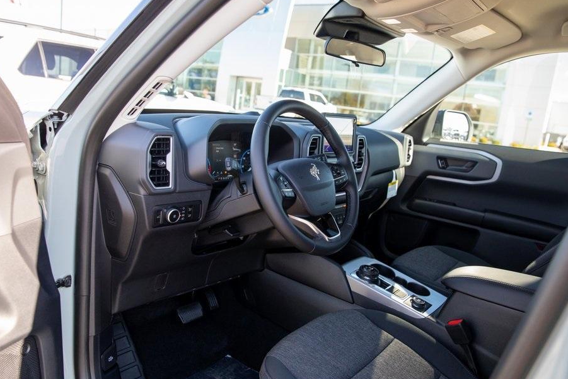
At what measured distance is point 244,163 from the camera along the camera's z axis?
187 centimetres

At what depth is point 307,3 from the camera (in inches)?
141

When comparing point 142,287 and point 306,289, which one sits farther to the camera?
point 306,289

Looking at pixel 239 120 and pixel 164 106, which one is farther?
pixel 164 106

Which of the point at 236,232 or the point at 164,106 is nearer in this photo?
the point at 236,232

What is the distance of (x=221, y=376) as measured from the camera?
2.16 metres

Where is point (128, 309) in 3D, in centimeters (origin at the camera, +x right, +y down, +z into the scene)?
(-72, 56, 204)

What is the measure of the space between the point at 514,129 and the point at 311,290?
8.02ft

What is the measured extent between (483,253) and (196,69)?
2.18 m

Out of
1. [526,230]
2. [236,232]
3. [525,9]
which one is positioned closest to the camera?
[236,232]

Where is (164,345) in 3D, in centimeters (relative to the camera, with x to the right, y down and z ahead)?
(-59, 78, 218)

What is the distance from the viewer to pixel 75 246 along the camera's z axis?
1.44 meters

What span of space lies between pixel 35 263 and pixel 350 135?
185 centimetres

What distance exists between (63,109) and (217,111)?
965mm

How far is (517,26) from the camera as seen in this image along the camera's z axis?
233cm

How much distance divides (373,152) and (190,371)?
1.66 m

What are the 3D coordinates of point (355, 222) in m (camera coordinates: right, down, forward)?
(0.29, 0.14, 1.77)

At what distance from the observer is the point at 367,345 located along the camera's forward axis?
4.95ft

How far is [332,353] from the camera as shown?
1.44 metres

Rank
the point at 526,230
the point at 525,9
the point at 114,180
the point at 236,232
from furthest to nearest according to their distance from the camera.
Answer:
1. the point at 526,230
2. the point at 525,9
3. the point at 236,232
4. the point at 114,180

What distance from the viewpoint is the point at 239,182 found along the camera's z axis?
163 cm

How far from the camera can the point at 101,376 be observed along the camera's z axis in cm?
163

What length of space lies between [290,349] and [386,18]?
1.65 metres
